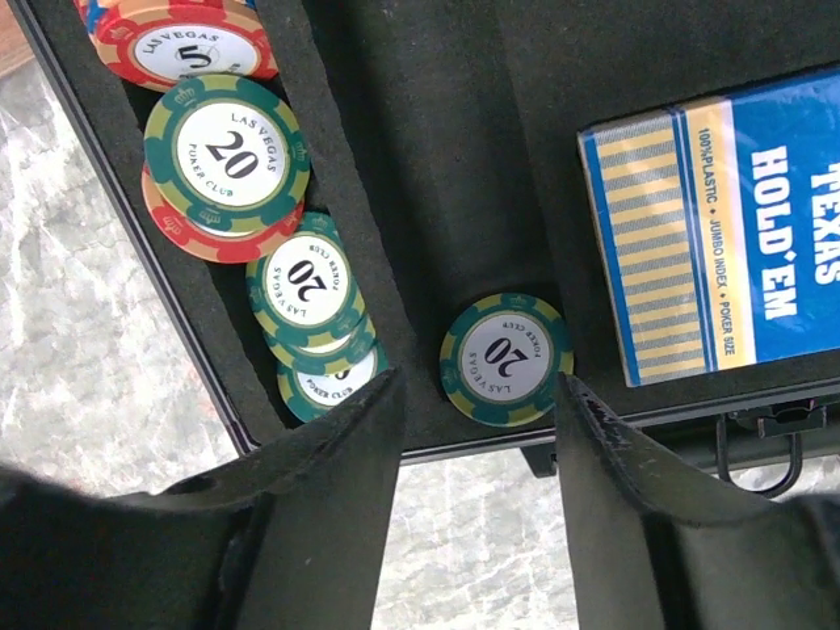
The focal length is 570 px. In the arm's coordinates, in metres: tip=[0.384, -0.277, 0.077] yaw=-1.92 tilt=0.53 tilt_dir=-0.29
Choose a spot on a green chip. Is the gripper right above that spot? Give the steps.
Green chip: pixel (505, 353)
Where the gripper would land: (483, 362)
Gap right in the picture ≈ 0.007 m
Gap up in the picture ≈ 0.002 m
Picture right, in the arm's axes = (cos(yaw), sin(yaw)) = (cos(-1.92), sin(-1.92)) = (-0.342, -0.940)
Picture up, in the arm's axes = (-sin(yaw), cos(yaw)) = (0.940, -0.342)
Move = gap right × picture right + gap up × picture up = 0.007 × (-0.342, -0.940) + 0.002 × (0.940, -0.342) = (-0.001, -0.007) m
Target = tip + move = (0.384, -0.277) + (-0.001, -0.007) = (0.383, -0.284) m
Length of the move = √((-0.001)² + (-0.007)²) = 0.007 m
Lined up (within 0.02 m)? 0.007 < 0.02, so yes
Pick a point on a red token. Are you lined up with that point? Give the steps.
Red token: pixel (166, 40)
Where the gripper would land: (483, 362)
Gap right in the picture ≈ -0.072 m
Gap up in the picture ≈ 0.083 m
Picture right, in the arm's axes = (cos(yaw), sin(yaw)) = (cos(-1.92), sin(-1.92)) = (-0.342, -0.940)
Picture up, in the arm's axes = (-sin(yaw), cos(yaw)) = (0.940, -0.342)
Move = gap right × picture right + gap up × picture up = -0.072 × (-0.342, -0.940) + 0.083 × (0.940, -0.342) = (0.103, 0.039) m
Target = tip + move = (0.384, -0.277) + (0.103, 0.039) = (0.487, -0.238) m
Length of the move = √(0.103² + 0.039²) = 0.110 m
Lined up (within 0.02 m)? 0.110 ≥ 0.02, so no
